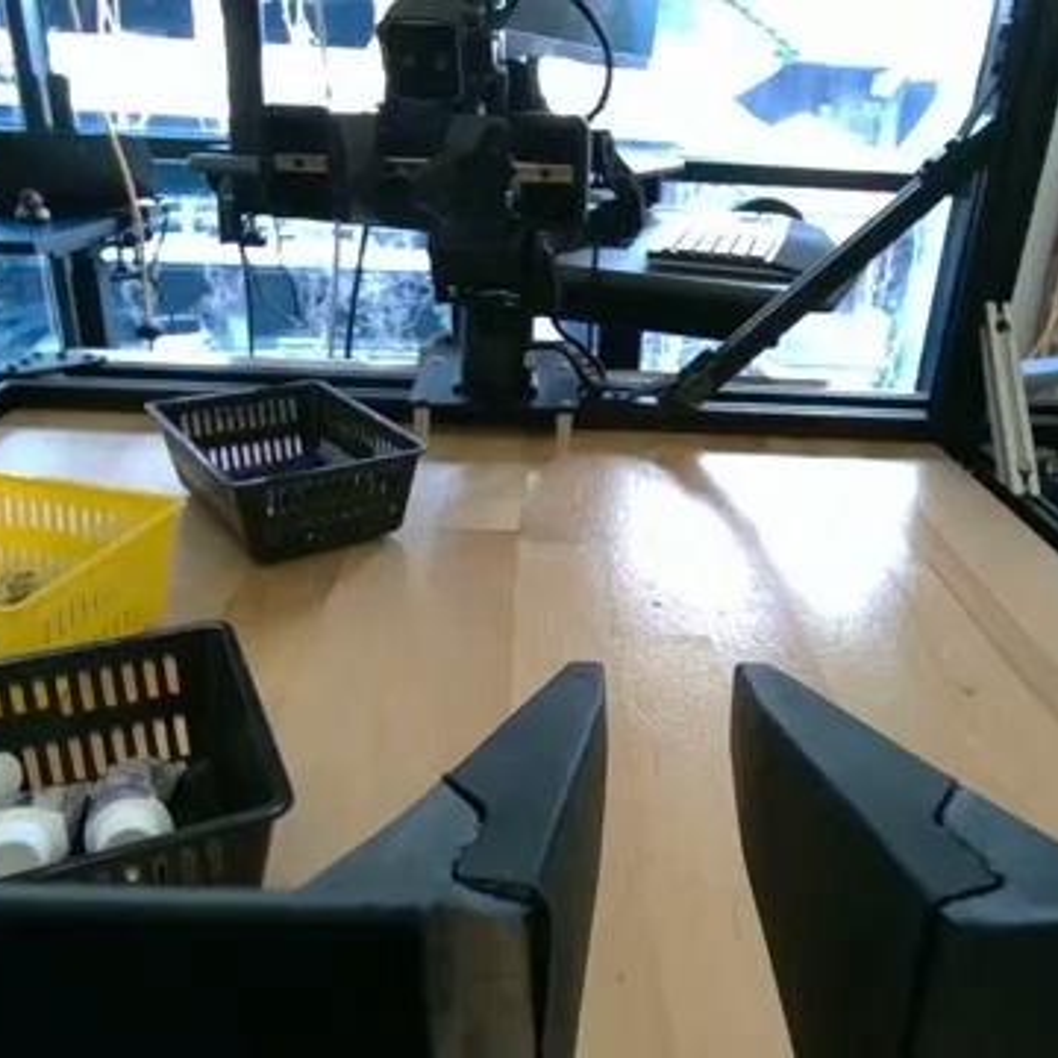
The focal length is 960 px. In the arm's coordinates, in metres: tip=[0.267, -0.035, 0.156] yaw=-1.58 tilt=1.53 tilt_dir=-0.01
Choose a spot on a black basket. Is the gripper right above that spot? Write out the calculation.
Black basket: pixel (145, 695)
Going straight down, the gripper lands: below the picture
Gap right in the picture: about -0.156 m
Gap up in the picture: about 0.196 m
Picture right, in the arm's axes = (cos(yaw), sin(yaw)) = (cos(-1.58), sin(-1.58)) = (-0.009, -1.000)
Picture up, in the arm's axes = (-sin(yaw), cos(yaw)) = (1.000, -0.009)
Move = gap right * picture right + gap up * picture up = -0.156 * (-0.009, -1.000) + 0.196 * (1.000, -0.009) = (0.197, 0.154) m
Target = tip + move = (0.267, -0.035) + (0.197, 0.154) = (0.464, 0.119) m
Distance to move = sqrt(0.197^2 + 0.154^2) = 0.250 m
Lined up (within 0.02 m)? 0.250 >= 0.02, so no
